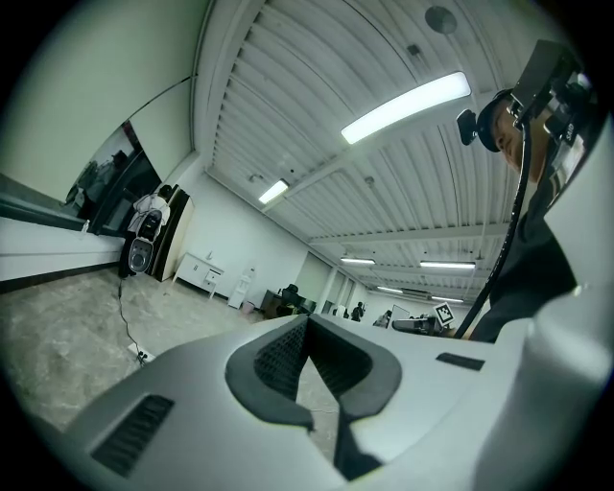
### How far does the surface at (186, 209) sit from the surface at (309, 276)? Give it in meters. Round it. Just the number.
4.4

### Of the two, the surface at (309, 276) and the surface at (221, 131), which is closest to the camera?
surface at (221, 131)

### Is the surface at (339, 165) less than 2.8m from the camera?
Yes.

### Estimate how far from the lens the surface at (185, 158) is. Give it in meters. Round it. Just the number.
2.2

### Which one is more in the foreground, the surface at (376, 186) or the surface at (186, 209)?
surface at (376, 186)

### Camera-to-surface at (186, 315) range? Give it in meters. Round it. Just the number.
1.7

